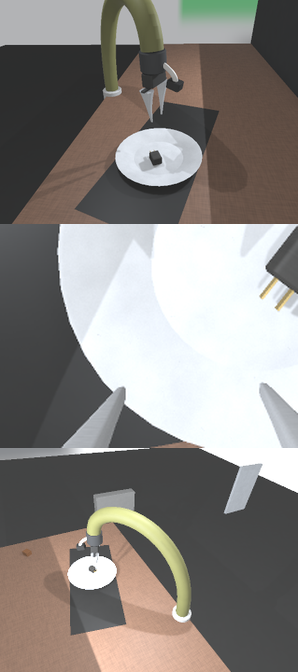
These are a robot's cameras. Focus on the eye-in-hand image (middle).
Looking at this photo, what's the depth of the surface at 46,368? (in m) Roughly is fine. Answer in JSON. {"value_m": 0.25}
Is the surface at 29,333 less than 0.2 metres from the camera? Answer in JSON. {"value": false}
Assess if the surface at 177,271 is at a larger distance from the camera than the surface at 140,430. Answer in JSON. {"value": false}
What is the depth value of the surface at 267,442? (in m) Roughly is fine. Answer in JSON. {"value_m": 0.22}
In three-dimensional space, how far apart are the surface at 29,333 and the surface at 177,271? (in m) Roughly is fine. Answer in JSON. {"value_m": 0.11}
